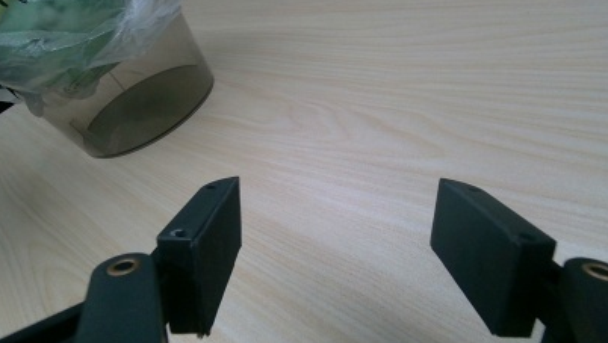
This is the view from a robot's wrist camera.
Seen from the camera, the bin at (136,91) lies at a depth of 26 centimetres.
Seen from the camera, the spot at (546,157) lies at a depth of 15 centimetres.
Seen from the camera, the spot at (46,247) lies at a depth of 23 centimetres.
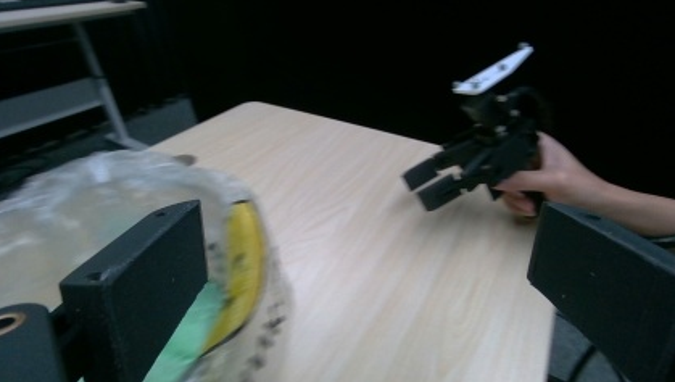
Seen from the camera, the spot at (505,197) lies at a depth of 37 centimetres.
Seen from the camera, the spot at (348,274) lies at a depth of 36 centimetres.
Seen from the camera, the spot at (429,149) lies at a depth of 56 centimetres.
